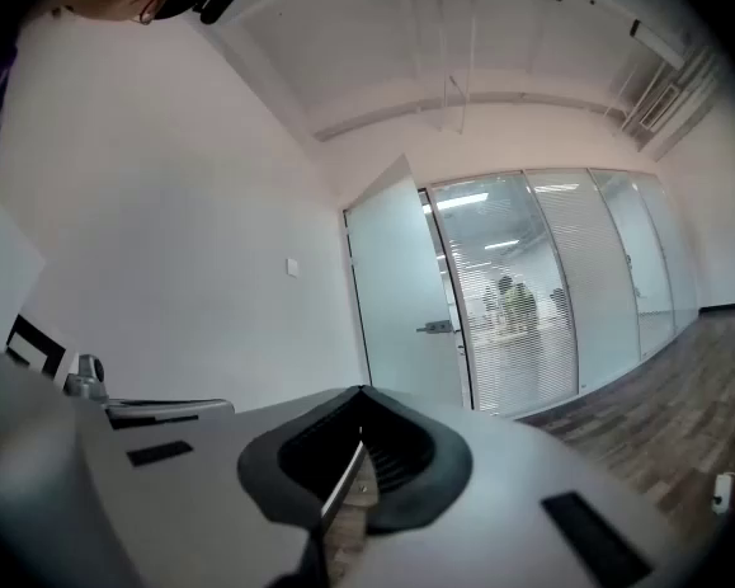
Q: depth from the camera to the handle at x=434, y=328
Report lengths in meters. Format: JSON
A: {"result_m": 1.17}
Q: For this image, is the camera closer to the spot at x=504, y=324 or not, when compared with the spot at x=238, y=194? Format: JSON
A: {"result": false}
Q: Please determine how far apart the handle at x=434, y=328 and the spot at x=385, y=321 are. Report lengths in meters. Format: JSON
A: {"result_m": 0.47}
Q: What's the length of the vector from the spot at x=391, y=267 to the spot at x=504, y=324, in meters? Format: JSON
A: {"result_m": 1.13}
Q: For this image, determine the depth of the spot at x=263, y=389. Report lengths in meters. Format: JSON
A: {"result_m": 0.63}
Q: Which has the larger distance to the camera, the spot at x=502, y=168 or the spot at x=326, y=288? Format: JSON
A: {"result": "spot at x=502, y=168"}
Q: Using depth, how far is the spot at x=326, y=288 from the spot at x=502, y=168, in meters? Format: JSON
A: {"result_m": 2.20}
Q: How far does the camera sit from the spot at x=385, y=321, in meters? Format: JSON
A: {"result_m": 1.55}
